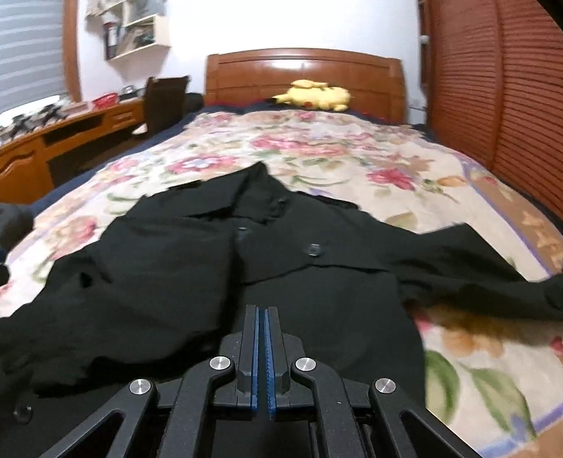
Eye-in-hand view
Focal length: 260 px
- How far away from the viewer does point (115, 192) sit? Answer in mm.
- ~541 millimetres
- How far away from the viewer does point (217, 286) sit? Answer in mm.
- ~240 millimetres
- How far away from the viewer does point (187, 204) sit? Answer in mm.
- ~424 millimetres
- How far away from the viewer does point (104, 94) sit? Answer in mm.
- ~1443 millimetres
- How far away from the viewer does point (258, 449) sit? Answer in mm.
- ~117 millimetres
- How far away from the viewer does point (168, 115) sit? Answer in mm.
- ~1333 millimetres
